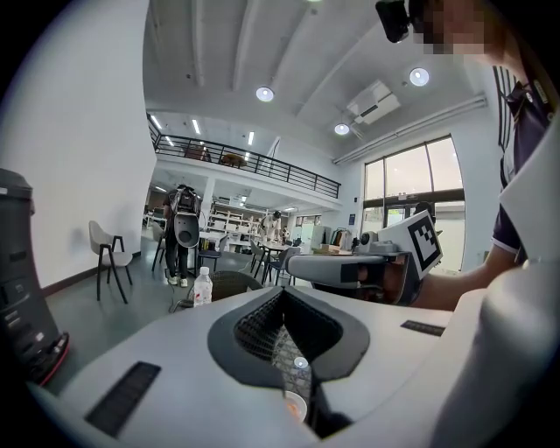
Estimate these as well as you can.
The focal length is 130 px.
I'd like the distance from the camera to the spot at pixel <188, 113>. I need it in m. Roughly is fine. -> 3.6 meters
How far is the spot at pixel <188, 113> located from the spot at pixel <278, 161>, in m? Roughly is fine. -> 4.1 meters
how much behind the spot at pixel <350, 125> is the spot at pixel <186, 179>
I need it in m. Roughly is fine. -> 1.0 meters
